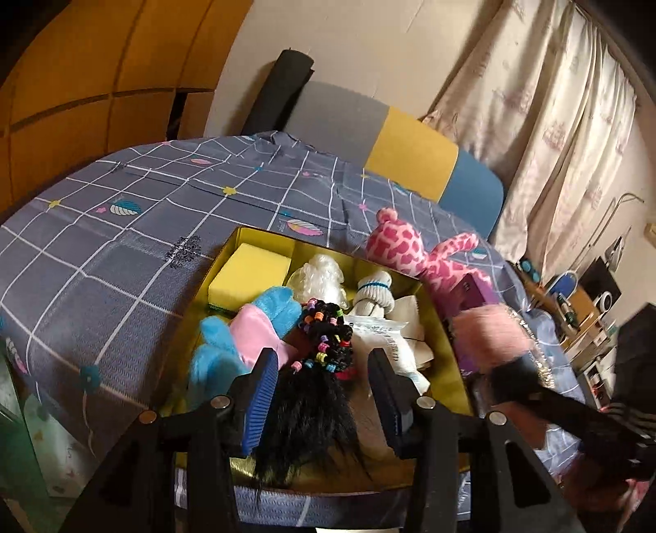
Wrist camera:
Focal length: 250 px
[request] the camera and the yellow box near x=223, y=256 less than 10 cm apart? Answer in JSON.
[reply] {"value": false}
[request] Find the distance between the black beaded hairpiece near x=315, y=393 and the camera. Use centimetres. Answer in JSON.
[reply] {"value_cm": 17.1}
[request] From the viewpoint of this shot, is pixel x=304, y=452 under 35 cm away? Answer in JSON.
[reply] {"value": true}
[request] Does pixel x=523, y=279 lie farther from the camera than pixel x=431, y=304? Answer in JSON.
[reply] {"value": true}
[request] Is the gap between the camera and pixel x=221, y=101 smaller than 200 cm? Answer in JSON.
[reply] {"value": true}
[request] In terms of distance from the camera, does pixel x=142, y=218 exceed pixel x=190, y=475? Answer in JSON.
[reply] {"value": true}
[request] What's the depth to pixel x=417, y=192 in centimetres? Answer in JSON.
[reply] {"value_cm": 100.4}
[request] How far would I have to move to get from the black beaded hairpiece near x=315, y=393 to the yellow box near x=223, y=256 in a straight line in centimetres? Answer in JSON.
[reply] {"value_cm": 17.7}
